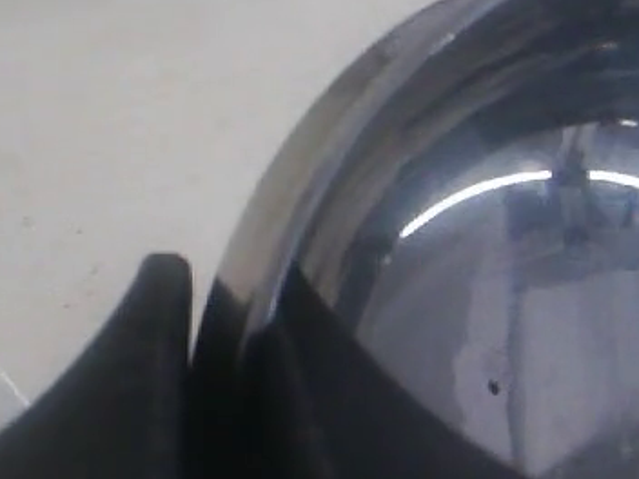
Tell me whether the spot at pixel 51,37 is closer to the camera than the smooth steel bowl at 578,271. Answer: No
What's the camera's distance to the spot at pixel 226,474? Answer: 10.7 cm
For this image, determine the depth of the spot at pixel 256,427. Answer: 8.1 cm
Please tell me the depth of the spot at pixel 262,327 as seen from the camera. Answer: 9.8 cm
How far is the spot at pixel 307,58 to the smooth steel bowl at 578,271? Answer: 20.4 cm
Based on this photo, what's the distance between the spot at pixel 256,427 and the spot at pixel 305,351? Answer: 1.4 cm
